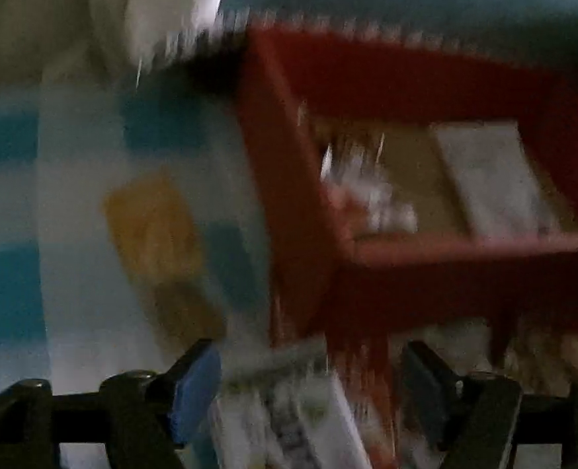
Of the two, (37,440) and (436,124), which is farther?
(436,124)

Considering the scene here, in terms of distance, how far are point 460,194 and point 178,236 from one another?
184 mm

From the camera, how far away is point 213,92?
0.336 meters

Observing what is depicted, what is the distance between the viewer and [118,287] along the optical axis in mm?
228

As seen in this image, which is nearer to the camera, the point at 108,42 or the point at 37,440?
the point at 37,440

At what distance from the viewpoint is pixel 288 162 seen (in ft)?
0.753

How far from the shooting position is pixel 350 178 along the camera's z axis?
0.285 m

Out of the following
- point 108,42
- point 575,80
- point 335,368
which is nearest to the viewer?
point 335,368

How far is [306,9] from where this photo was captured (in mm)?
286

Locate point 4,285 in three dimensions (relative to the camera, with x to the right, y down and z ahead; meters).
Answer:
(-0.139, 0.025, 0.211)

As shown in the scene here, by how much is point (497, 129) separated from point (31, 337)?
35.1 centimetres

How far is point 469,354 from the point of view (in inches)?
10.09

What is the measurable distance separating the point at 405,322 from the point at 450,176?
0.140 metres

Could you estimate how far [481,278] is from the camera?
0.702 ft

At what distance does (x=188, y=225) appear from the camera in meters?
0.258

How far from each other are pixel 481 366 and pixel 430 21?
9.12 inches

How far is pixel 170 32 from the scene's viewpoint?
23.2 cm

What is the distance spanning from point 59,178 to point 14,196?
0.028m

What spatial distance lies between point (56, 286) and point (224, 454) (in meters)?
0.113

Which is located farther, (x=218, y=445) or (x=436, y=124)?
(x=436, y=124)

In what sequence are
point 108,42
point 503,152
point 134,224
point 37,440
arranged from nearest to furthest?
point 37,440 → point 134,224 → point 108,42 → point 503,152

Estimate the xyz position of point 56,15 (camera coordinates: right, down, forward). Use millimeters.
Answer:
(-153, -142, 273)

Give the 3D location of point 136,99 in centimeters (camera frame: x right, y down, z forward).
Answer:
(-10.3, -9.0, 31.2)
